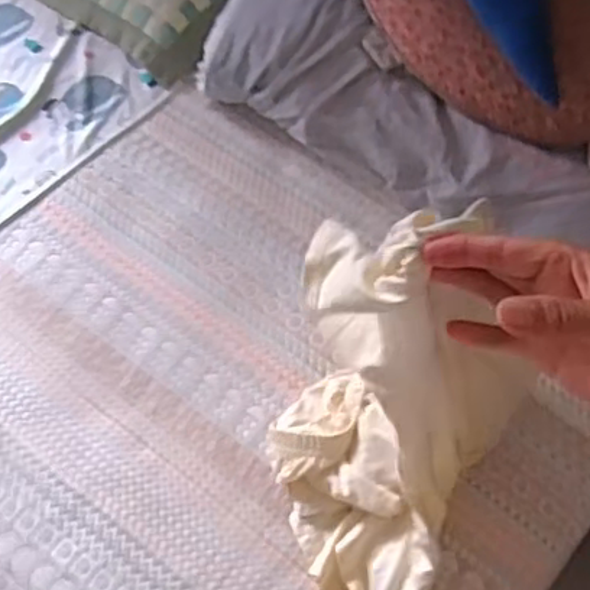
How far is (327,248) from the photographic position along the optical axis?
0.56 meters

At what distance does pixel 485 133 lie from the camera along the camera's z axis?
97.3 centimetres

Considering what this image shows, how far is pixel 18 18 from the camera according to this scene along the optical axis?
1196 millimetres

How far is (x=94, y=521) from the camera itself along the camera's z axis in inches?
32.83

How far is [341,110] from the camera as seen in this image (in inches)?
39.35

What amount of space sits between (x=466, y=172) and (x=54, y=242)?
19.05 inches

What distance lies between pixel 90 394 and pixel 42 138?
1.189 ft

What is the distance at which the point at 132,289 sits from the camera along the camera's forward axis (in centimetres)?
97.2

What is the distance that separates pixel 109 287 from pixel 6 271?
0.12m

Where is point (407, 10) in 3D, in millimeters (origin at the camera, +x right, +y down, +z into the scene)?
(125, -319, 961)

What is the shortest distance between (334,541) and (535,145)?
480mm

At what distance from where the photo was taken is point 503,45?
904mm

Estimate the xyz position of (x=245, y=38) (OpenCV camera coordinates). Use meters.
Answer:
(-0.062, -0.315, 1.047)

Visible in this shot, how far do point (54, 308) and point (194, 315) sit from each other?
16.0 cm

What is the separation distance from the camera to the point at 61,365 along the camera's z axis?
926mm

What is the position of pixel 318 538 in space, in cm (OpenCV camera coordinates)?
(2.3, 23.5, 82.5)

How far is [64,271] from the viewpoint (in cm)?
98.4
